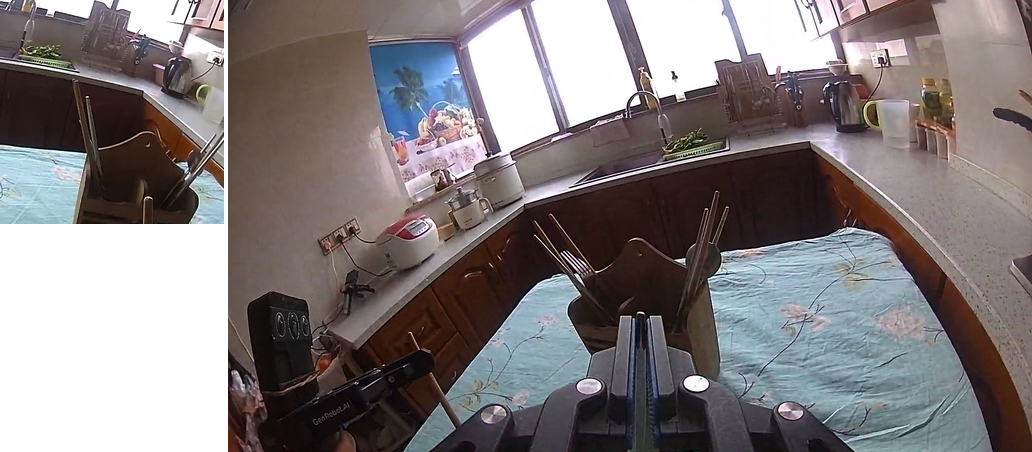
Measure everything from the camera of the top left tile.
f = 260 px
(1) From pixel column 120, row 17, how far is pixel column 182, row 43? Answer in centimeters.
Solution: approx 70.2cm
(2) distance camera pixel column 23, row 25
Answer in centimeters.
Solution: 171.9cm from the camera.
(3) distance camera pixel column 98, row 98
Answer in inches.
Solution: Its depth is about 56.8in.
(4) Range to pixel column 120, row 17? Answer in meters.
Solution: Close to 1.847m.
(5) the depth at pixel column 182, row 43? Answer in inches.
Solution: 90.1in, roughly.
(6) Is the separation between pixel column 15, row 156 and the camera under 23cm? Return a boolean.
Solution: False
